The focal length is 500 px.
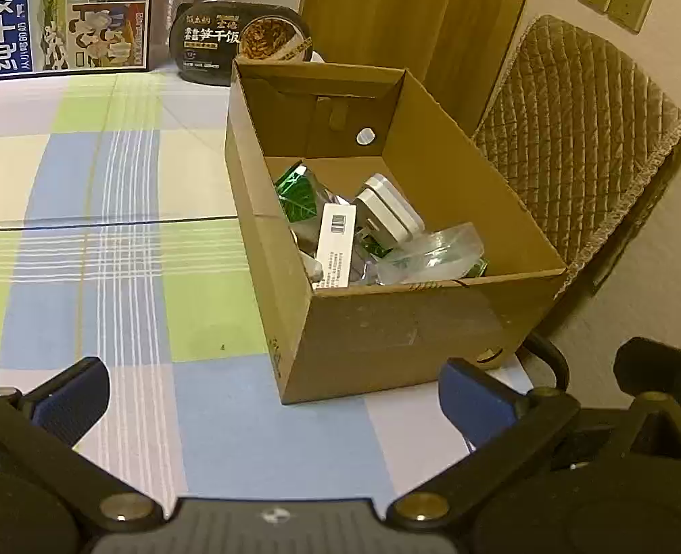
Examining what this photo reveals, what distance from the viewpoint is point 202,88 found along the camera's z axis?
682 millimetres

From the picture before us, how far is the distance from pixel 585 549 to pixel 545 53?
99.5cm

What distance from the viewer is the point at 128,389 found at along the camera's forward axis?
353 mm

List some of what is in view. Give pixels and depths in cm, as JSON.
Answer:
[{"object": "checked tablecloth", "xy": [15, 228], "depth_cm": 42.8}, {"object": "black instant-rice bowl", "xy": [241, 39], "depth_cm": 66.3}, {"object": "open cardboard box", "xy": [420, 330], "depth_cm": 35.0}, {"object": "blue milk carton box", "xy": [62, 2], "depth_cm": 55.1}, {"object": "white barcoded pack", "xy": [337, 245], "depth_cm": 38.7}, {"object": "white rectangular gadget", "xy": [393, 204], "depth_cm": 42.1}]

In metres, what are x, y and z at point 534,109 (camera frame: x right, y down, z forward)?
(0.387, -0.317, 0.898)

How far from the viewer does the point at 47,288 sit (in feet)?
1.292

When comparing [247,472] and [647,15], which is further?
[647,15]

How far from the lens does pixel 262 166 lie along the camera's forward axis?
1.230 feet

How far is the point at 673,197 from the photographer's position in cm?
71.6

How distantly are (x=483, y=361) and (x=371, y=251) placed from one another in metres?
0.140

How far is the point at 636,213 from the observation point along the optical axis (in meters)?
0.762

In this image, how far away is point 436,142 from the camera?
0.524m

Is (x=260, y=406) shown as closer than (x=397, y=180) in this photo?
Yes

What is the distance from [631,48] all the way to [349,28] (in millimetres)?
531

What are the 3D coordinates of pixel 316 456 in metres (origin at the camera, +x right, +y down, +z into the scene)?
(-0.015, 0.132, 0.355)

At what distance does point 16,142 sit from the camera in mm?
512

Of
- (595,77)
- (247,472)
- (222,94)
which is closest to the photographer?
(247,472)

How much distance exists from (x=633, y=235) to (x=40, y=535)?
0.950m
